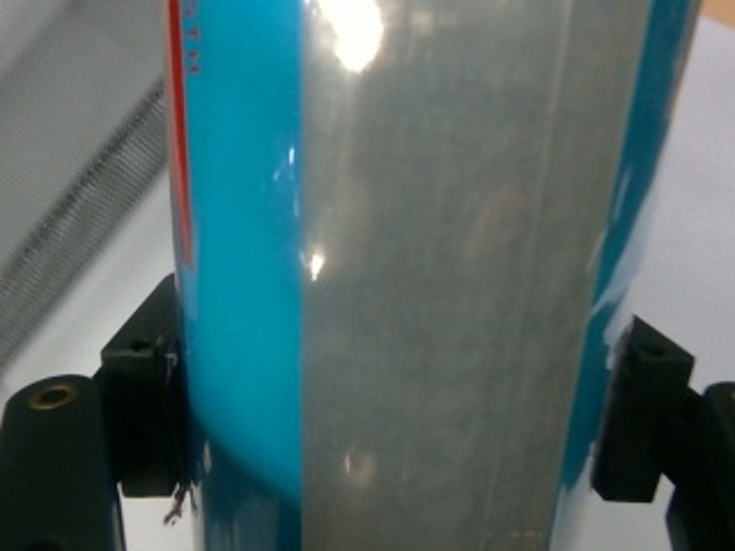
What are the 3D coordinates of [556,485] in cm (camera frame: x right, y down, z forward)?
(2.4, 2.7, 6.7)

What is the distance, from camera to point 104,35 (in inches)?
12.46

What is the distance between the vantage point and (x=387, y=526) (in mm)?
61

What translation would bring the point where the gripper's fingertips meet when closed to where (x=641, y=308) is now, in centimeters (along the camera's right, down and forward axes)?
(13.4, 1.0, 14.1)

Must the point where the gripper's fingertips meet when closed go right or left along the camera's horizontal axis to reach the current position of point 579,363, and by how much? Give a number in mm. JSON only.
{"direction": "right", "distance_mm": 27}

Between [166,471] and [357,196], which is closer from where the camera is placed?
[357,196]

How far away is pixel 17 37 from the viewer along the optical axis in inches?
12.29

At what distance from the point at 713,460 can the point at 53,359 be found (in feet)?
1.00

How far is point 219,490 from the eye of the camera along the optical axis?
6.8 centimetres

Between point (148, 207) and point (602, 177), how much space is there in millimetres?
280

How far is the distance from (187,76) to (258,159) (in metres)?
0.01

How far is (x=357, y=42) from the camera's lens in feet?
0.15

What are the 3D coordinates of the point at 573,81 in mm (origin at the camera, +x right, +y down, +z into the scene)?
(19, -18, 49)

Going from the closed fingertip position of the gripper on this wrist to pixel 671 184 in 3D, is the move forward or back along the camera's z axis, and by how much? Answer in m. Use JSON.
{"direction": "forward", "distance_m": 0.154}

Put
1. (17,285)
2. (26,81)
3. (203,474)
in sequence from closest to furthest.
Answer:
(203,474) → (17,285) → (26,81)

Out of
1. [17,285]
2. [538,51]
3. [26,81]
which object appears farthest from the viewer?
[26,81]

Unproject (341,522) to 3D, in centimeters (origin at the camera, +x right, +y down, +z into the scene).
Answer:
(-0.3, 3.1, 6.1)

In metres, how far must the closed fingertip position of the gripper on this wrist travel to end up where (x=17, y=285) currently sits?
0.23

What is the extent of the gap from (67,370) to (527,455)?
0.923 ft

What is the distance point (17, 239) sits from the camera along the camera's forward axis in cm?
29.2

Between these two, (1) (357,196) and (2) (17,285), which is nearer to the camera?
(1) (357,196)

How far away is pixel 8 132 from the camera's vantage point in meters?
0.31

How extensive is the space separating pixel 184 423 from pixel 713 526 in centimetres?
7.1

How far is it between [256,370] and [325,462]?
1.4 centimetres

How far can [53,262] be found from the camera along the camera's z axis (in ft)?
0.84

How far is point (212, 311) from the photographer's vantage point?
0.06 meters

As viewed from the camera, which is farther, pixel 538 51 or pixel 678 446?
pixel 678 446
